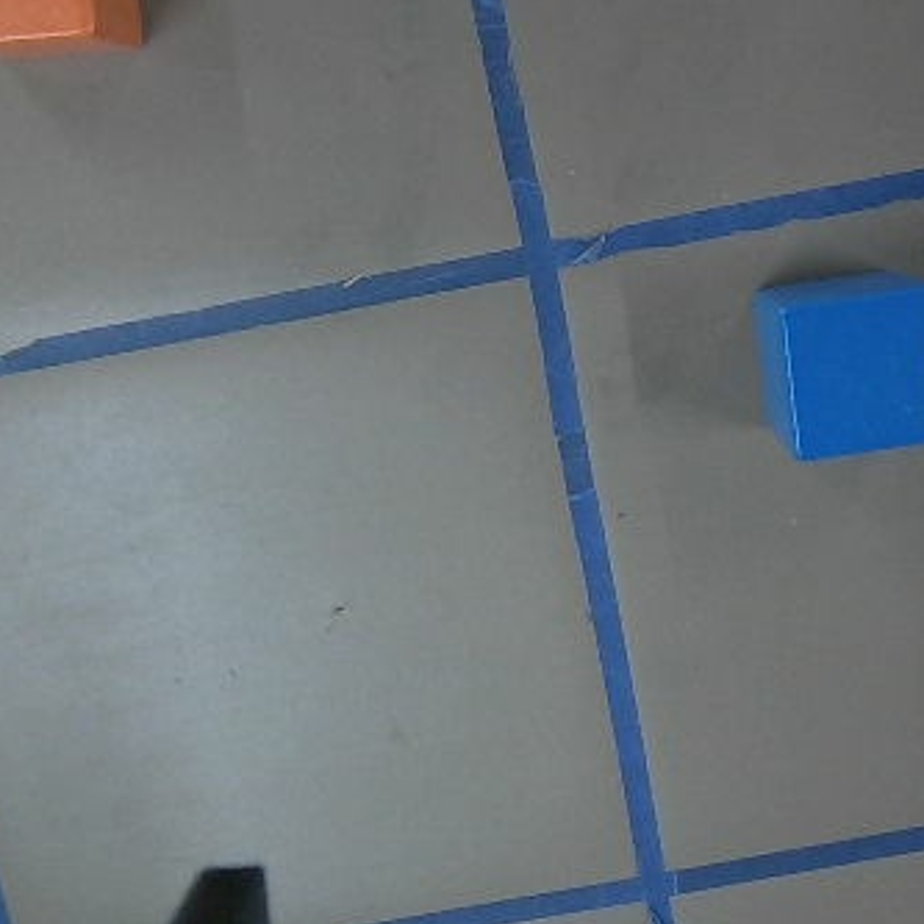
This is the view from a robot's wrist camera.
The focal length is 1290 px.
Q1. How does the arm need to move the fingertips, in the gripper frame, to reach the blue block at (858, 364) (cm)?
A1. right 7.8 / up 4.9 / forward 23.5

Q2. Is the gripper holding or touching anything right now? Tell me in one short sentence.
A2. No, the gripper doesn't appear to be holding or touching anything in view.

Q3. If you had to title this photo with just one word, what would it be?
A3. Gridlines

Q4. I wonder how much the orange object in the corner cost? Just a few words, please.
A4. Can't tell from the photo.

